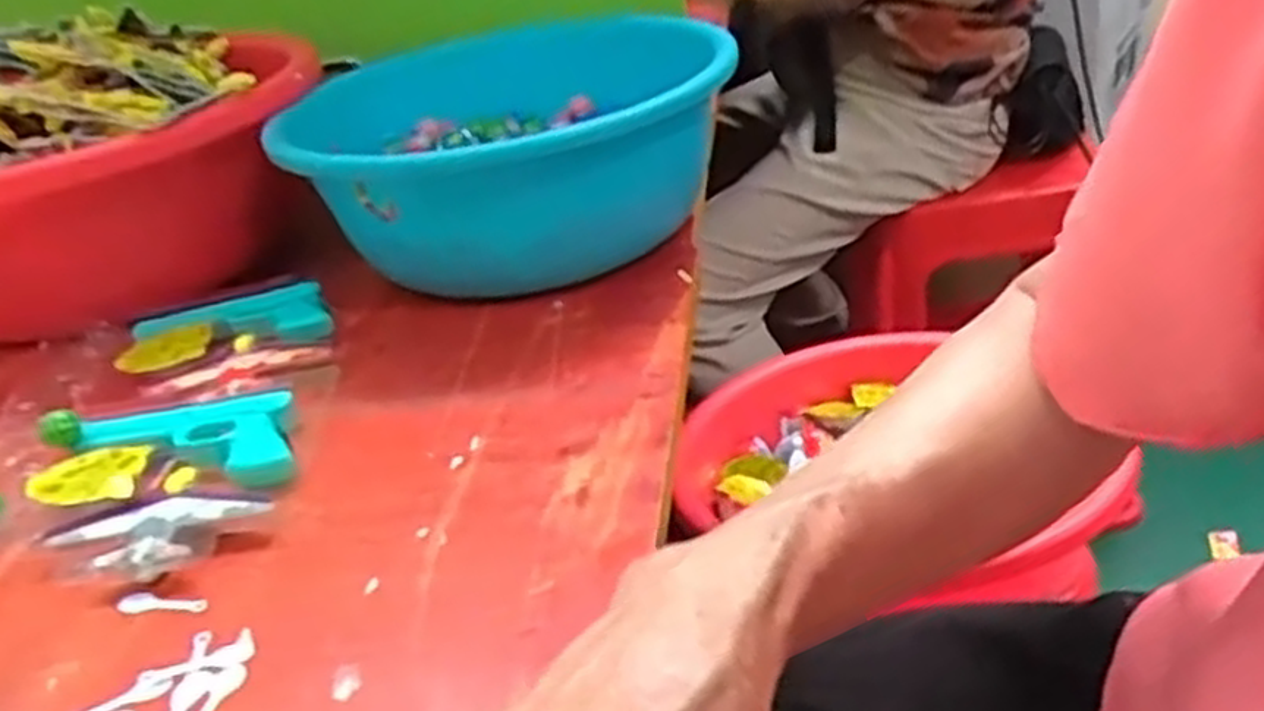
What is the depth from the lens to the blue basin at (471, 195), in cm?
65.0
